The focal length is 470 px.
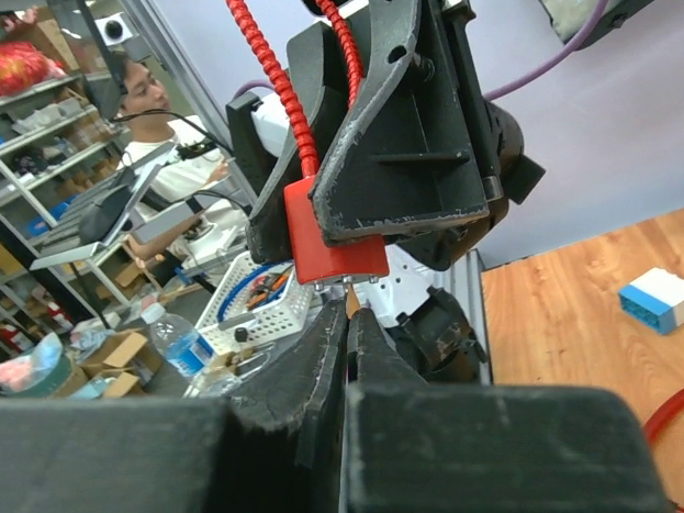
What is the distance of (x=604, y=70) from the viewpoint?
25.12 inches

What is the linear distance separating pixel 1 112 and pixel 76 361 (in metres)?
2.131

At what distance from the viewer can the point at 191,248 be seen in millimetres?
1455

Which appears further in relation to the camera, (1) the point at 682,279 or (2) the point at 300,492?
(1) the point at 682,279

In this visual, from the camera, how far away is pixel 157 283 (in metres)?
4.044

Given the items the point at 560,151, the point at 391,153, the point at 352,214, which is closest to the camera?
the point at 352,214

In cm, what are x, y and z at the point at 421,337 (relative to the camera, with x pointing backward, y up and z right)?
(-50.5, -8.8, 8.6)

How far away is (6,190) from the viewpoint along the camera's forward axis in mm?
3617

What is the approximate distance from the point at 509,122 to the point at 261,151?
0.275 metres

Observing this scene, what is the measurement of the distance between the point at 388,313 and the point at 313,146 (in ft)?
1.264

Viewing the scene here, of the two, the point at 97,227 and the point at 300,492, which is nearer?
the point at 300,492

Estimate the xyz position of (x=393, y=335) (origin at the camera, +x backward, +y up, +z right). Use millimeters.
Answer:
(-522, -88, 58)

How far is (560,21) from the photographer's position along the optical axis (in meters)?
0.504

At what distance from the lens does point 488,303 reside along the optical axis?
0.700 meters

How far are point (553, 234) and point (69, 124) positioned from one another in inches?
166.49

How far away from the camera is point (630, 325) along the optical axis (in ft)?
1.763

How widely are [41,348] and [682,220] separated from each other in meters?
3.039

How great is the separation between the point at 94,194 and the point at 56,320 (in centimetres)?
412.4

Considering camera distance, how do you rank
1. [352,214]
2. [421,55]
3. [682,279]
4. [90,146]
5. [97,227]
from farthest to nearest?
[90,146]
[97,227]
[682,279]
[421,55]
[352,214]

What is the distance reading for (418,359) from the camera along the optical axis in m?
0.512

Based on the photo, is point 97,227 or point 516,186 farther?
point 97,227

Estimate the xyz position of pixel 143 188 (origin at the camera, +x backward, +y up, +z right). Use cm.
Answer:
(-64.9, 9.2, -26.6)

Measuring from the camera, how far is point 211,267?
1.469 meters
